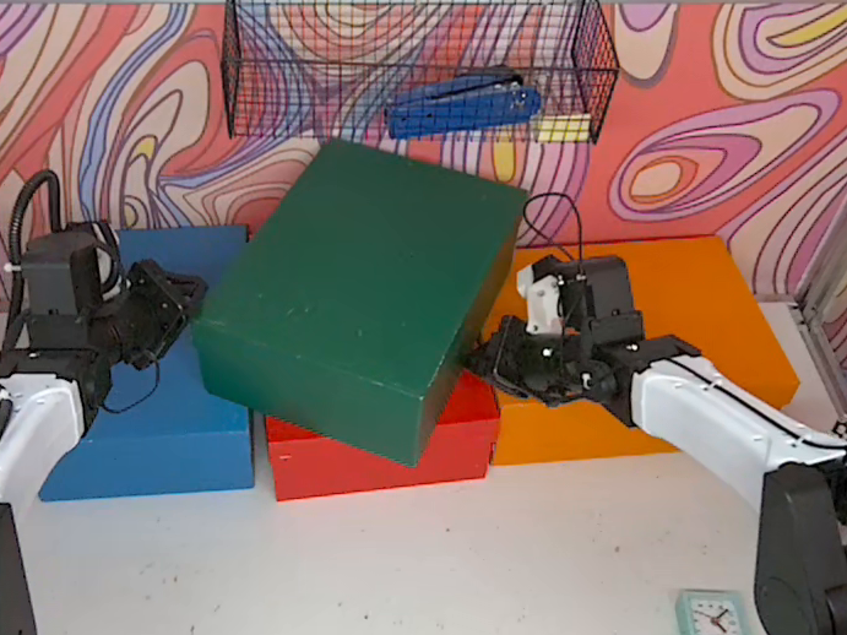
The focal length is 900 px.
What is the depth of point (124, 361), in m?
0.821
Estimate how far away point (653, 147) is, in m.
1.091
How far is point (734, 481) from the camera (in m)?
0.635
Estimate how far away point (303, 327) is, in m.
0.884
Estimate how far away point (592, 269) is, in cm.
78.9
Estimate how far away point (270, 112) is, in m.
1.054
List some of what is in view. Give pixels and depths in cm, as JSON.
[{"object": "blue stapler in basket", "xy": [470, 102], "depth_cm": 83.1}, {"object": "small mint green clock", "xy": [714, 630], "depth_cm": 91.1}]
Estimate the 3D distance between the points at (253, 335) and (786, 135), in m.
0.696
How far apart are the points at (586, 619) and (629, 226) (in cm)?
52.7
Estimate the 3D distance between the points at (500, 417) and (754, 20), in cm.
51.1
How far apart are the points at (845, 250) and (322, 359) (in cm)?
76.4
